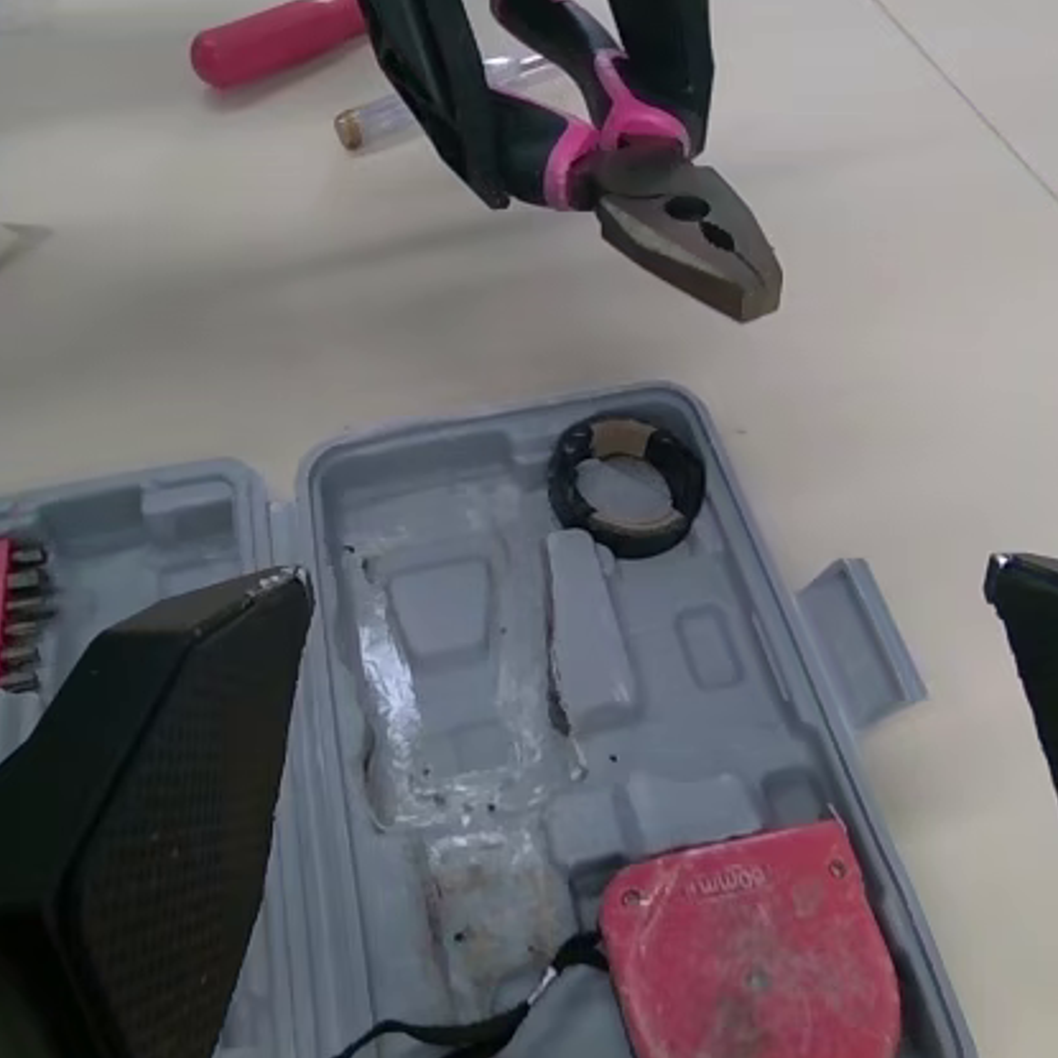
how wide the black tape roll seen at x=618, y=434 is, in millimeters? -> About 44 mm
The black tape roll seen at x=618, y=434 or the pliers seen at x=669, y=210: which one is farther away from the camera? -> The black tape roll
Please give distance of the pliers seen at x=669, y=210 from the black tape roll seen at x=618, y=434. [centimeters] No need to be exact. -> About 10 cm
